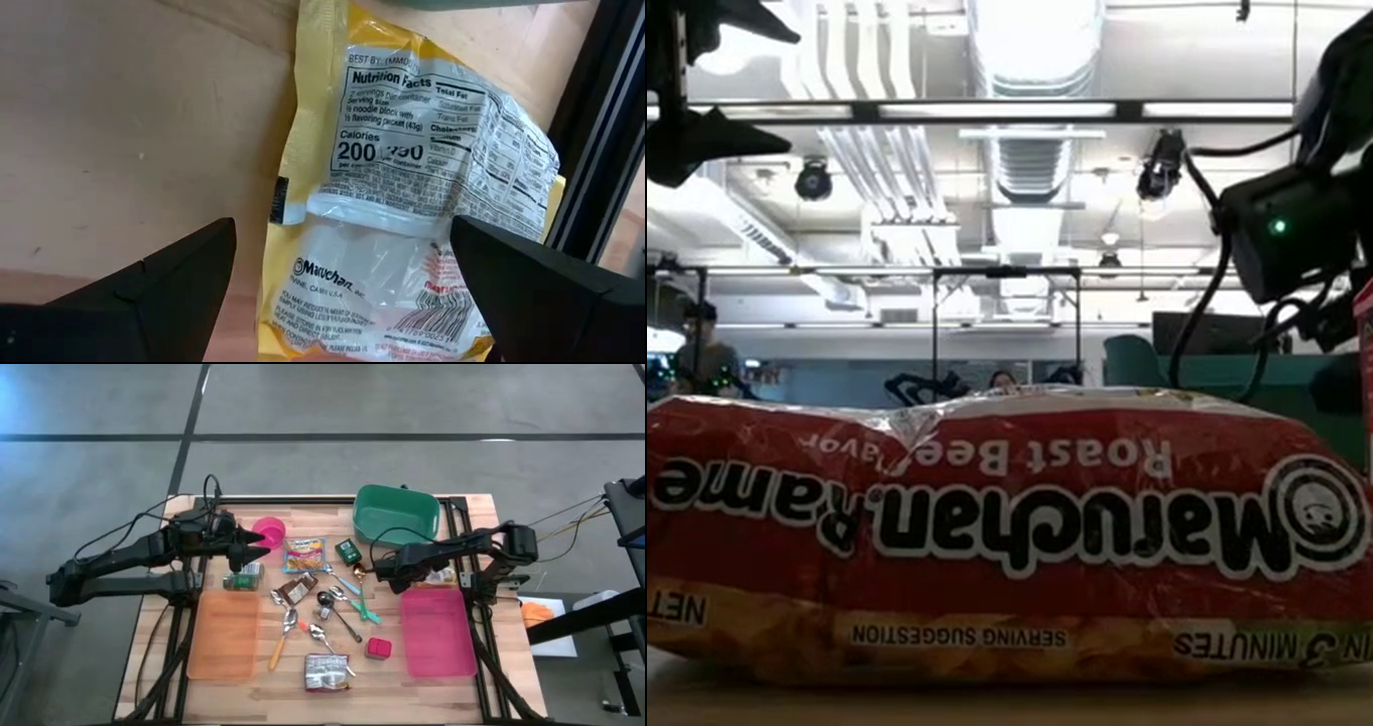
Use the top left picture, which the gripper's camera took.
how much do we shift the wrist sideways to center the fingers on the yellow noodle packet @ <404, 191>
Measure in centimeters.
1.6 centimeters to the right
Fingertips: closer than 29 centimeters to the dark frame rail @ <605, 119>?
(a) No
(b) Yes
(b)
